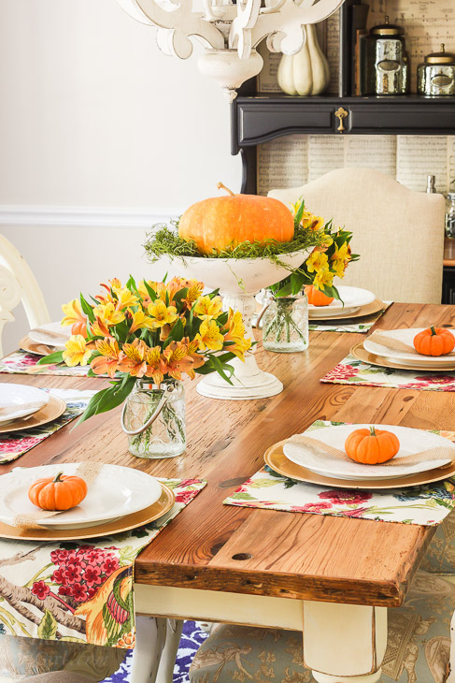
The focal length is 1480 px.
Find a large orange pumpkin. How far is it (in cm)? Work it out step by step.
Position in the image: (235, 222)
Endpoints: (178, 225), (292, 217)
Size in the image = √((292 − 178)² + (225 − 217)²) = 114 px
Physical size ≈ 23.2 cm
Distance = focal length × physical size / size in the image = 1480 × 23.2 / 114 = 301.2 cm
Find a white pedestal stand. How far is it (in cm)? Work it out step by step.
Position in the image: (242, 370)
Endpoints: (241, 399), (242, 294)
Size in the image = √((242 − 241)² + (399 − 294)²) = 105 px
Physical size ≈ 22.2 cm
Distance = focal length × physical size / size in the image = 1480 × 22.2 / 105 = 312.9 cm
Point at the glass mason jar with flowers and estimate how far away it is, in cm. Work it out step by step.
Position in the image: (151, 354)
Endpoints: (78, 423), (202, 283)
Size in the image = √((202 − 78)² + (423 − 283)²) = 187 px
Physical size ≈ 33.8 cm
Distance = focal length × physical size / size in the image = 1480 × 33.8 / 187 = 267.5 cm
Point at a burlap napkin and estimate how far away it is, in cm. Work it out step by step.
Position in the image: (33, 517)
Endpoints: (13, 526), (101, 462)
Size in the image = √((101 − 13)² + (526 − 462)²) = 109 px
Physical size ≈ 18.5 cm
Distance = focal length × physical size / size in the image = 1480 × 18.5 / 109 = 251.2 cm
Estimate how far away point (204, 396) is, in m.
3.121
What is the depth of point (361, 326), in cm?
369.7
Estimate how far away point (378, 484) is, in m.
2.514
